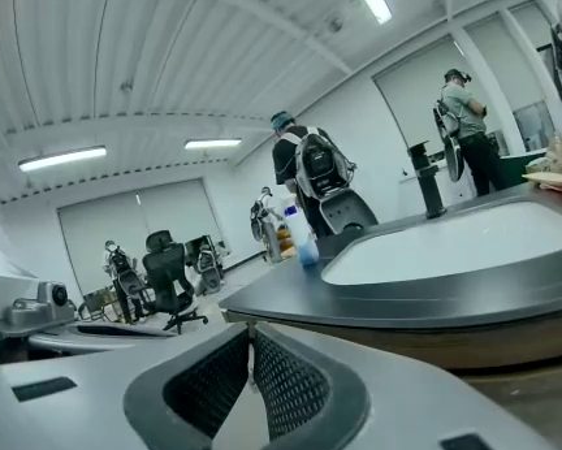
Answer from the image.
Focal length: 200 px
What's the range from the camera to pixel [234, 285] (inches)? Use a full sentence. Pixel [234, 285] lies at roughly 124 in from the camera.
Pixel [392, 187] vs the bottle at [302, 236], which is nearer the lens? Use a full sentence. Between pixel [392, 187] and the bottle at [302, 236], the one that comes first in depth is the bottle at [302, 236].
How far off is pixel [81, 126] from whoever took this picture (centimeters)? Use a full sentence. The z-distance from the camera to pixel [81, 126] is 154 cm.
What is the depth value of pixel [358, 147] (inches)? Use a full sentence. The distance between the lens and pixel [358, 147] is 133 in.
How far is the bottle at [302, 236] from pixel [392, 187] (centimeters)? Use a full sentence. Taking depth into account, the bottle at [302, 236] and pixel [392, 187] are 340 cm apart.
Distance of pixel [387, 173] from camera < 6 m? yes
